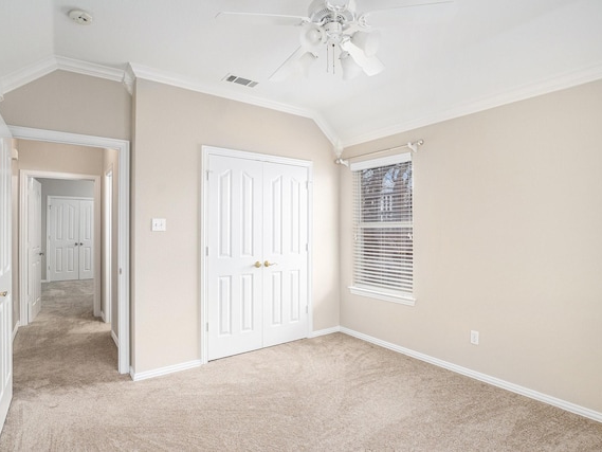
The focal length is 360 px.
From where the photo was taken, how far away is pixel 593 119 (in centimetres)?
256

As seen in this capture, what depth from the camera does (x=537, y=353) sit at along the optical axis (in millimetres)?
2808

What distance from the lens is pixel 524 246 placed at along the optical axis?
2.89m

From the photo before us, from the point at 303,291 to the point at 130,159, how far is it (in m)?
2.31

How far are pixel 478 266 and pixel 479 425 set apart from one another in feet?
4.21

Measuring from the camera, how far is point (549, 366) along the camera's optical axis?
2746 mm

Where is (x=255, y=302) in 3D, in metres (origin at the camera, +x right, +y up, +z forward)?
(-0.49, -0.81, 3.83)

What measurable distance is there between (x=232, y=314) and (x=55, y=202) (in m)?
7.30

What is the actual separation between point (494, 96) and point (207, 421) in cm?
335

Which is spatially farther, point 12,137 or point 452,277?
point 452,277

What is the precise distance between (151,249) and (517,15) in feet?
10.6

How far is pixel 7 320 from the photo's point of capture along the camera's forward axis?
100 inches

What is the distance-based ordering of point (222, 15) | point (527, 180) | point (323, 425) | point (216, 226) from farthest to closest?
point (216, 226), point (527, 180), point (323, 425), point (222, 15)

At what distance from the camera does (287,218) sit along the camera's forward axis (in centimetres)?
409

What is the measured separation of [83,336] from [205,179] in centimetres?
261

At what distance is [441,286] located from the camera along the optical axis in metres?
3.46

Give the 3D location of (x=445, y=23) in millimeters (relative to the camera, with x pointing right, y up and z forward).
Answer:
(971, 1357, 2437)

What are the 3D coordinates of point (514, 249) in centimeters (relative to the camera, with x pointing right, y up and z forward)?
(173, -19, 295)

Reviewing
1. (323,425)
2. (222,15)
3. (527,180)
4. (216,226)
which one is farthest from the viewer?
(216,226)

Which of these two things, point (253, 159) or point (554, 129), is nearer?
point (554, 129)

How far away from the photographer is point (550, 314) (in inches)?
108

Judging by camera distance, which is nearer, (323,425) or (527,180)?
(323,425)

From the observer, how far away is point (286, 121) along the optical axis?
13.4 feet
